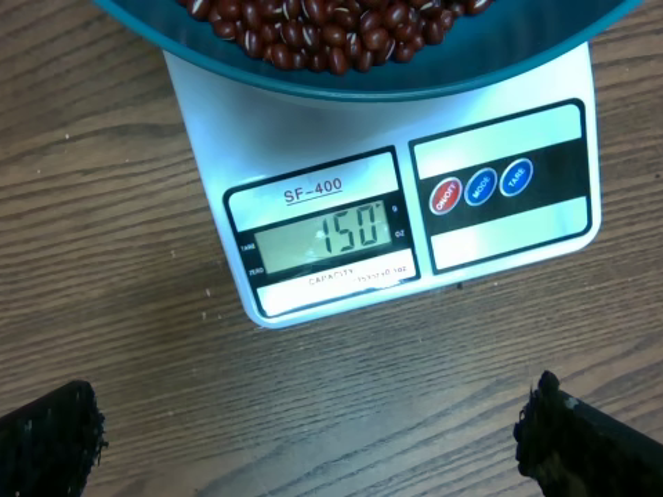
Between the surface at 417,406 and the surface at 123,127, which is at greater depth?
The surface at 417,406.
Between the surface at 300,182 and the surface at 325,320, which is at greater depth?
The surface at 325,320.
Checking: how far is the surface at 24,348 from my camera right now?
~0.198 meters.
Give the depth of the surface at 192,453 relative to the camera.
~0.212 meters.
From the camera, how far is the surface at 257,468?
~0.216 meters.
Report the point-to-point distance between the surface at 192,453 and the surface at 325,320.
~0.092 meters.
